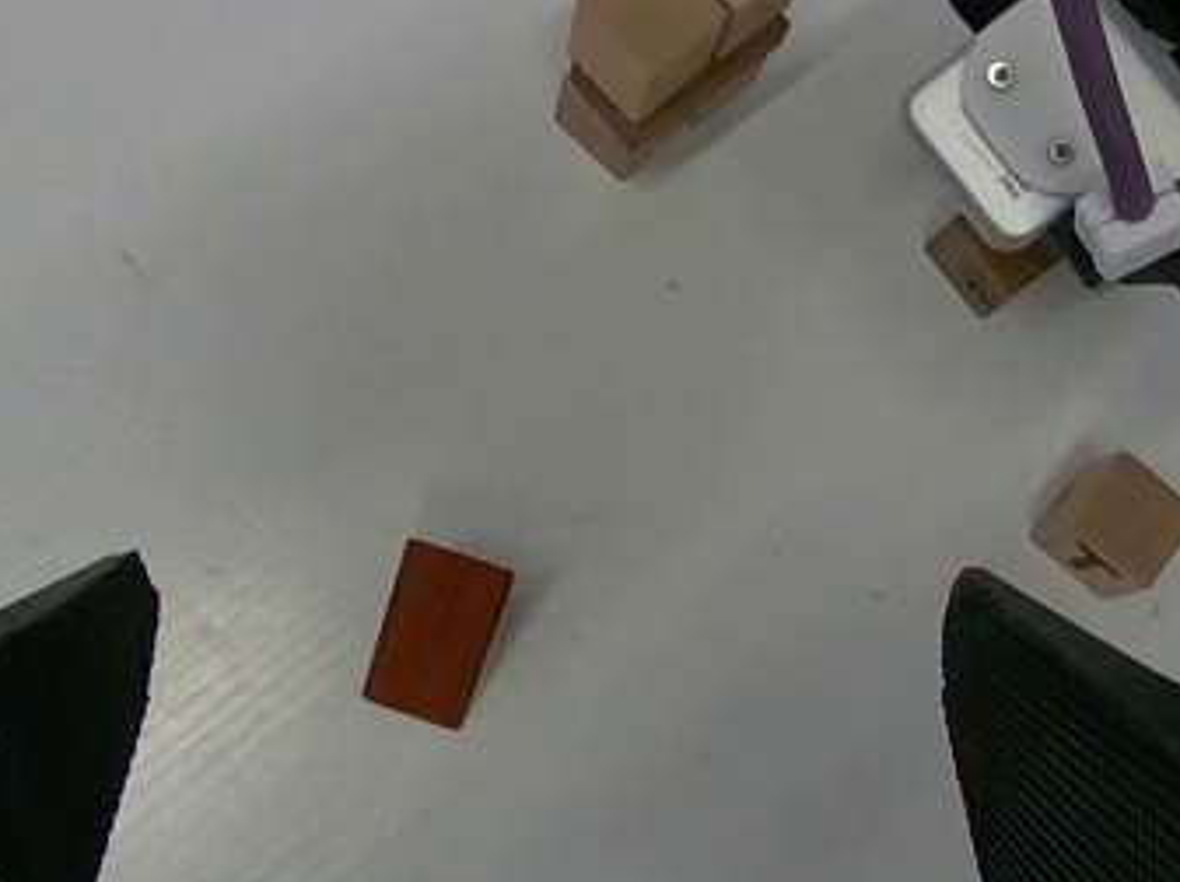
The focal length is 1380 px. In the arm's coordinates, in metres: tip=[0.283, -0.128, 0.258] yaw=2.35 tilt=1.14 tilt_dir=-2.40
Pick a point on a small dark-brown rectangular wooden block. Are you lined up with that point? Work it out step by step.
Small dark-brown rectangular wooden block: at (446, 607)
Spot straight below the gripper: (489, 707)
Gap right in the picture: about -0.013 m
Gap up in the picture: about 0.025 m
Picture right, in the arm's axes = (cos(yaw), sin(yaw)) = (cos(2.35), sin(2.35)) = (-0.703, 0.711)
Picture up, in the arm's axes = (-sin(yaw), cos(yaw)) = (-0.711, -0.703)
Move = gap right * picture right + gap up * picture up = -0.013 * (-0.703, 0.711) + 0.025 * (-0.711, -0.703) = (-0.009, -0.027) m
Target = tip + move = (0.283, -0.128) + (-0.009, -0.027) = (0.274, -0.155) m
Distance to move = sqrt((-0.009)^2 + (-0.027)^2) = 0.028 m
Lined up (within 0.02 m)? 0.028 >= 0.02, so no
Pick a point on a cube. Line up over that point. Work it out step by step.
Cube: at (1115, 523)
Spot straight below the gripper: (489, 707)
Gap right in the picture: about 0.178 m
Gap up in the picture: about 0.055 m
Picture right, in the arm's axes = (cos(yaw), sin(yaw)) = (cos(2.35), sin(2.35)) = (-0.703, 0.711)
Picture up, in the arm's axes = (-sin(yaw), cos(yaw)) = (-0.711, -0.703)
Move = gap right * picture right + gap up * picture up = 0.178 * (-0.703, 0.711) + 0.055 * (-0.711, -0.703) = (-0.164, 0.088) m
Target = tip + move = (0.283, -0.128) + (-0.164, 0.088) = (0.119, -0.040) m
Distance to move = sqrt((-0.164)^2 + 0.088^2) = 0.186 m
Already lined up (within 0.02 m)? 0.186 >= 0.02, so no
